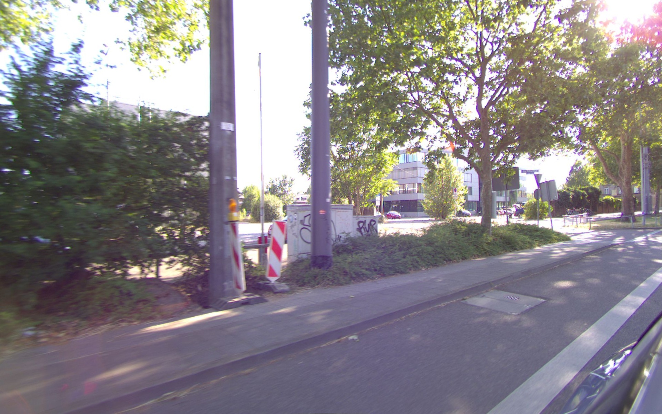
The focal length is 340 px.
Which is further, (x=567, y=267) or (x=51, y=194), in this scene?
(x=567, y=267)

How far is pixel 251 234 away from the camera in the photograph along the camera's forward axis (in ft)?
71.4

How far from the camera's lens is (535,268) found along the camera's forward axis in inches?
303

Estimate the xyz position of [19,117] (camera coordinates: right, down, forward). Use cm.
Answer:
(-380, -102, 423)

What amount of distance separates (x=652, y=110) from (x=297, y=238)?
26.9 meters

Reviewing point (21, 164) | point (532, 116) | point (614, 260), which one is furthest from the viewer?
point (532, 116)

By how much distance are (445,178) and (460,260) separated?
43583 millimetres

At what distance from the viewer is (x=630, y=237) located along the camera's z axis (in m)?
15.2

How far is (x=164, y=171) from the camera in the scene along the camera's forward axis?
5.84m

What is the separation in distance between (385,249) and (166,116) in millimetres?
5671

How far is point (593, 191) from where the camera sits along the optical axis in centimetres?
5568

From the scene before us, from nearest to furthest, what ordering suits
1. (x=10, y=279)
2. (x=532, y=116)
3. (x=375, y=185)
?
(x=10, y=279)
(x=532, y=116)
(x=375, y=185)

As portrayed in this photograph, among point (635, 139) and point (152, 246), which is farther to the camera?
point (635, 139)

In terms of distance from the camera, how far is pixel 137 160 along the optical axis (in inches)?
185

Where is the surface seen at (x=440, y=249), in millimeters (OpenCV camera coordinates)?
(3013, 1191, 9068)

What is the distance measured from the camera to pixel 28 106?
4116 mm

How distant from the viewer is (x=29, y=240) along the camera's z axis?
495 cm

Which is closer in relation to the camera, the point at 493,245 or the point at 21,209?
the point at 21,209

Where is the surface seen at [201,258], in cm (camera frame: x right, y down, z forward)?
(-228, 98, 623)

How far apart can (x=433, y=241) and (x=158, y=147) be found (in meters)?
7.08

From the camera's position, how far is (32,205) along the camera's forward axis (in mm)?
4131

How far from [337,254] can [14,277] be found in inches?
237

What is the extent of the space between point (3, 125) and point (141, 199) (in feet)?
6.31
